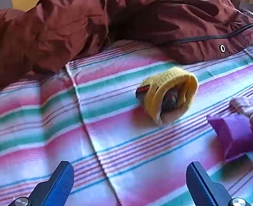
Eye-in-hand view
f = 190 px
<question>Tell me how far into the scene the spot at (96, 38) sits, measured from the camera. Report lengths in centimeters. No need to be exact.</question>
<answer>30</answer>
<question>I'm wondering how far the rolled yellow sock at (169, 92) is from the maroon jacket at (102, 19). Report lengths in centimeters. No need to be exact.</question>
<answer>17</answer>
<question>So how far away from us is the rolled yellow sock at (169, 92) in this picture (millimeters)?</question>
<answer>185</answer>
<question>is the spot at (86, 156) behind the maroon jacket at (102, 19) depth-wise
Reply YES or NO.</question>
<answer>NO.</answer>
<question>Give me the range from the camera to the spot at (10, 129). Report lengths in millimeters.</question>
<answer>211</answer>
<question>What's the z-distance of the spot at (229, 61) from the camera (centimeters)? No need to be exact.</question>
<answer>32</answer>
